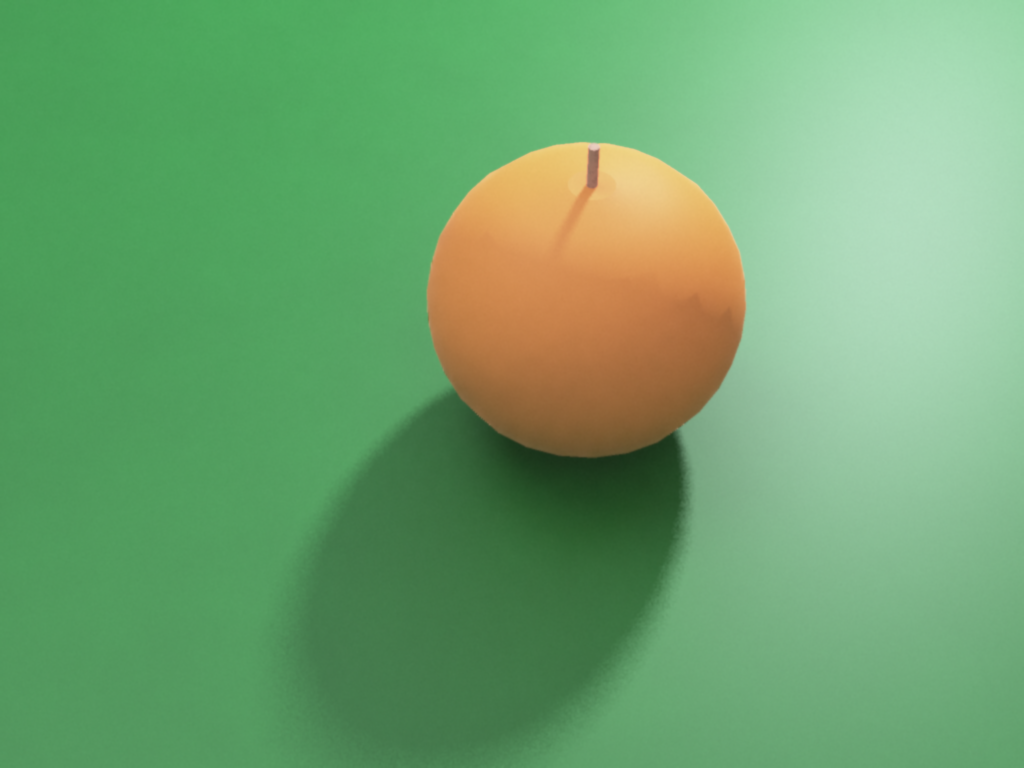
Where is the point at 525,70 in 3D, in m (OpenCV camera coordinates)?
(0.004, -0.096, 0.500)

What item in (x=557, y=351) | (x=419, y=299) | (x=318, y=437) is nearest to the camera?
(x=557, y=351)

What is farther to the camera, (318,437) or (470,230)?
(318,437)

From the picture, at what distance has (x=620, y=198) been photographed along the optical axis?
0.350m

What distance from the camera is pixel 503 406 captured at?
35.7cm

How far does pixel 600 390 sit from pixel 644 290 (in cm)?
2.3

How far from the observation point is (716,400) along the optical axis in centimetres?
40.1

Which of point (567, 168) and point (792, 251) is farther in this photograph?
point (792, 251)

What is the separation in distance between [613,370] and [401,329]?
0.089m

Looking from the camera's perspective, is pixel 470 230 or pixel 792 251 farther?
pixel 792 251

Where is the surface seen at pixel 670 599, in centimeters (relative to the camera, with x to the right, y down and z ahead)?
(3.5, 4.7, 35.8)

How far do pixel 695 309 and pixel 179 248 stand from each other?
15.9 centimetres

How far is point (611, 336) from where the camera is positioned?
0.342 meters

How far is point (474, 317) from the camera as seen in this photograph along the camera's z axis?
350 mm

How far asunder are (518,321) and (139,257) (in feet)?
0.454

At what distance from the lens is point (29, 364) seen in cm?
40.8

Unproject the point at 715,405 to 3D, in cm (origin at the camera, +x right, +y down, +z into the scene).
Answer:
(5.0, 0.5, 40.0)

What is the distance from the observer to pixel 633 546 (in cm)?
36.8

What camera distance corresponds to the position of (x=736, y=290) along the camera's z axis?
14.17 inches

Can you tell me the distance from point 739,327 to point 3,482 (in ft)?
0.568

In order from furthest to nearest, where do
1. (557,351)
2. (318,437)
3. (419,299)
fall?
(419,299) > (318,437) > (557,351)

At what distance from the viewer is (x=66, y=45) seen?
507 mm

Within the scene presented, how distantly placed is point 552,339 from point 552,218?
0.026 metres
